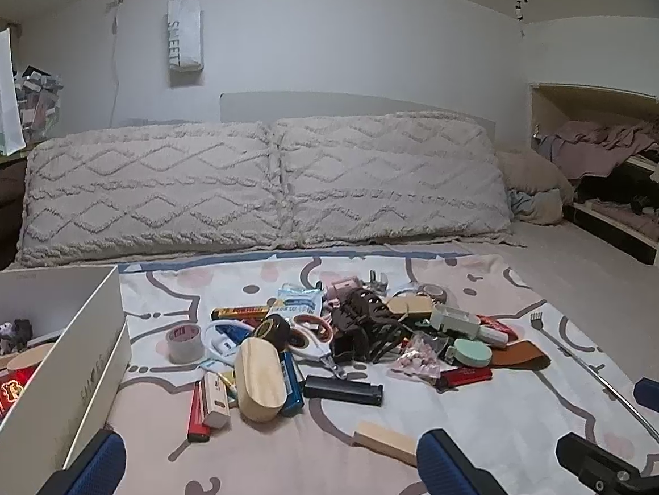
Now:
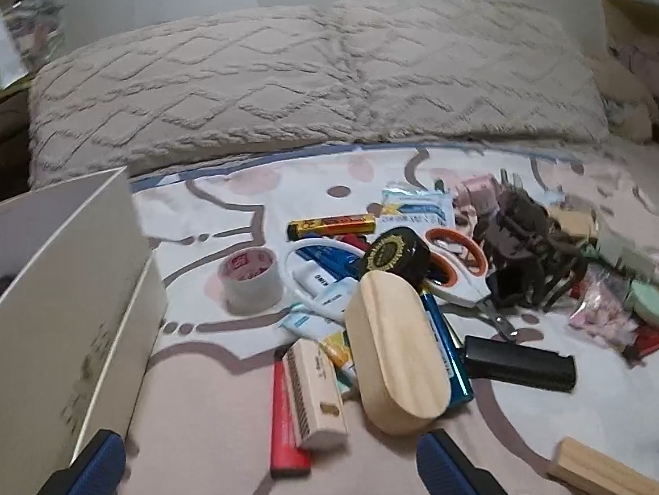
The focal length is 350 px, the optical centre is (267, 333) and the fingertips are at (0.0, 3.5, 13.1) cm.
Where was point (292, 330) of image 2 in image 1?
[204, 369]
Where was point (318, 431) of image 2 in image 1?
[211, 412]
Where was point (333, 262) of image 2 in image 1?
[236, 335]
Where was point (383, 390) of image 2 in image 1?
[246, 394]
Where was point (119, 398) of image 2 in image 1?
[101, 407]
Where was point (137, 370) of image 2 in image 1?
[112, 391]
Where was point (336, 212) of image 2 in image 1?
[246, 304]
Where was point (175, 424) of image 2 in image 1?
[135, 417]
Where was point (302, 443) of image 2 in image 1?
[204, 421]
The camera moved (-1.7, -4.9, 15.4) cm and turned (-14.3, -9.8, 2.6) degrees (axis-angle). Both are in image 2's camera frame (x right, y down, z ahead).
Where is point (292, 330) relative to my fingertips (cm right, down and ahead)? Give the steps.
In image 1: (204, 369)
Lens distortion: small
Without the rotation = (204, 369) rotated by (14.3, 9.8, -2.6) degrees = (264, 283)
Disparity in y = 283 - 330 = -47 px
Pixels from centre = 283 - 333 = -50 px
Depth = (focal length × move down - pixels from centre × move ahead) / disparity = (350 × (-4.9) - (-50) × 15.4) / (-47) = (-1715 - (-770)) / (-47) = -945 / (-47) = 20.1 cm
Right of the camera = (x - centre x) × depth / focal length = (292 - 267) × 20.1 / 350 = 1.4 cm
Down from the camera = (y - centre y) × depth / focal length = (330 - 333) × 20.1 / 350 = -0.2 cm
Offset = (right, down, depth) - fingertips = (1.4, -0.2, 20.1) - (0.0, 3.5, 13.1) = (1.4, -3.7, 7.0) cm
Is that point where the fingertips would close? no
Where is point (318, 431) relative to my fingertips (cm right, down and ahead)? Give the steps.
In image 1: (211, 412)
Lens distortion: small
Without the rotation = (211, 412) rotated by (14.3, 9.8, -2.6) degrees = (274, 324)
Disparity in y = 324 - 431 = -107 px
Pixels from centre = 324 - 333 = -9 px
Depth = (focal length × move down - pixels from centre × move ahead) / disparity = (350 × (-4.9) - (-9) × 15.4) / (-107) = (-1715 - (-138.6)) / (-107) = -1576.4 / (-107) = 14.7 cm
Right of the camera ≈ 2.2 cm
Down from the camera ≈ 4.3 cm
Offset = (right, down, depth) - fingertips = (2.2, 4.3, 14.7) - (0.0, 3.5, 13.1) = (2.2, 0.8, 1.6) cm
Is that point where the fingertips would close? maybe
